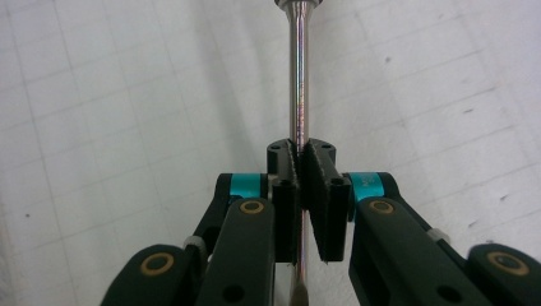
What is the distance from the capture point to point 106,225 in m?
0.125

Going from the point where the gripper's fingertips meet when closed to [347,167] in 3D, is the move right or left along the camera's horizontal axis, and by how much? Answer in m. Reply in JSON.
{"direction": "right", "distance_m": 0.026}

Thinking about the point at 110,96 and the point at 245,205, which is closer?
the point at 245,205

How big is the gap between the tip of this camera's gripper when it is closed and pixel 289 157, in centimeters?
2.3

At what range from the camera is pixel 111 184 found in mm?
127

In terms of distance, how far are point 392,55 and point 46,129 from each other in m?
0.169

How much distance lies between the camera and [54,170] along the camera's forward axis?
12.9 centimetres

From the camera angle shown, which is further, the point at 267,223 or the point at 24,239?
the point at 24,239

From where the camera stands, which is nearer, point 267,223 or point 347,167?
point 267,223

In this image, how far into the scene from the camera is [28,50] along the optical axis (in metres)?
0.136

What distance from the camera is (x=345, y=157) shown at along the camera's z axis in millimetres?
126

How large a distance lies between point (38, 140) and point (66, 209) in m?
0.036

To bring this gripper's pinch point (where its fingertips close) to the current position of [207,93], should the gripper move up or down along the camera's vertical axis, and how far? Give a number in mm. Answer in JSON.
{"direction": "up", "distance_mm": 34}

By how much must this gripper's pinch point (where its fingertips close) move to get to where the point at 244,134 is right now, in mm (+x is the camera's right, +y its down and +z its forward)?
(-21, -15, 16)

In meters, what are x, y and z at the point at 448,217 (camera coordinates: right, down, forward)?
(0.079, 0.029, 0.122)

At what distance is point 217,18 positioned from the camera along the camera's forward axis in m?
0.136

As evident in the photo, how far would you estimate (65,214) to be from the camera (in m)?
0.126

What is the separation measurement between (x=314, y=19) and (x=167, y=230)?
121mm

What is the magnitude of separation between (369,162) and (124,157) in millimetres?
113

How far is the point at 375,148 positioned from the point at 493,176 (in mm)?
54

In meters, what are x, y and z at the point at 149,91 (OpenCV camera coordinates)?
(-0.057, -0.029, 0.132)

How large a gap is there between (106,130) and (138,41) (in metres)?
0.046

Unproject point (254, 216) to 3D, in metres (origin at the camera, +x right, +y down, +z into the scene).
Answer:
(-0.004, 0.015, 0.066)

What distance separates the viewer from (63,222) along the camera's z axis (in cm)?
12.6

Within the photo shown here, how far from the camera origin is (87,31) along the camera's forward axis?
0.137m
